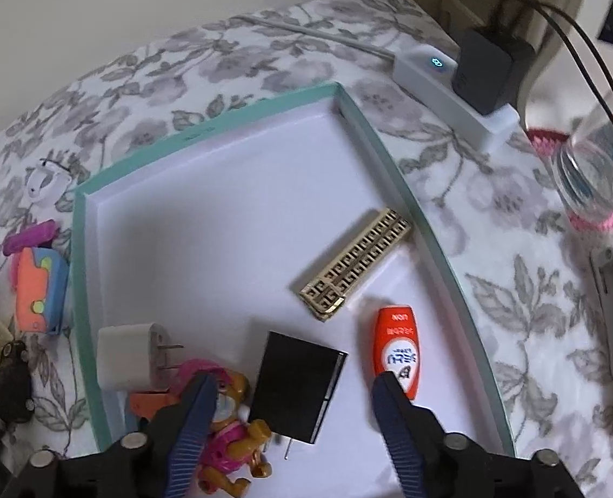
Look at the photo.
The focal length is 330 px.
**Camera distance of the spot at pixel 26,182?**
The spot at pixel 26,182 sits about 28.6 cm away.

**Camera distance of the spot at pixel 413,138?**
The spot at pixel 413,138 sits about 24.7 cm away.

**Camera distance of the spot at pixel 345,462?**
The spot at pixel 345,462 sits about 15.9 cm away.

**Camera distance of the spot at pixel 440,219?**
The spot at pixel 440,219 sits about 21.7 cm away.

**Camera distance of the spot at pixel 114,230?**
The spot at pixel 114,230 sits about 23.6 cm away.

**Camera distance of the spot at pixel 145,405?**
The spot at pixel 145,405 sits about 16.1 cm away.

